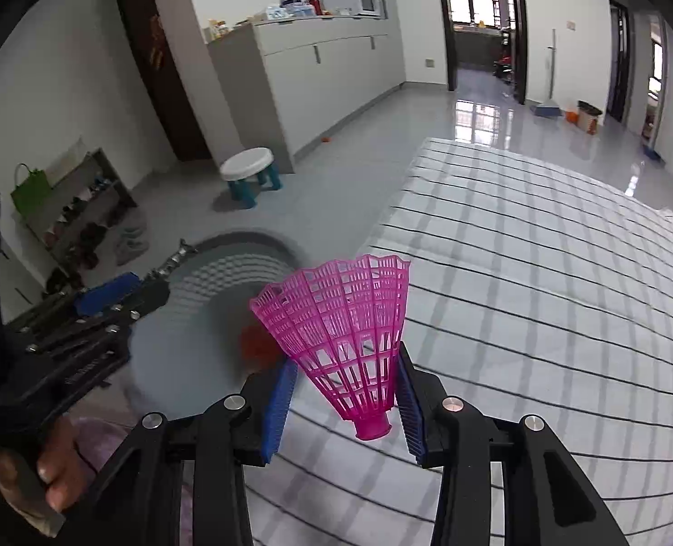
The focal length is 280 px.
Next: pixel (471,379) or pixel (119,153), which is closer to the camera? Pixel (471,379)
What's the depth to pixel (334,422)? 19.4 centimeters
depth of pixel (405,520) 13.3 centimeters
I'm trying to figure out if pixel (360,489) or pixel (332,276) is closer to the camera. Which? Pixel (332,276)
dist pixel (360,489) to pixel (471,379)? 12.3 centimeters
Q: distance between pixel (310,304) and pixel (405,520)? 17.4 centimeters
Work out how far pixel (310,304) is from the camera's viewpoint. 10.5 centimeters
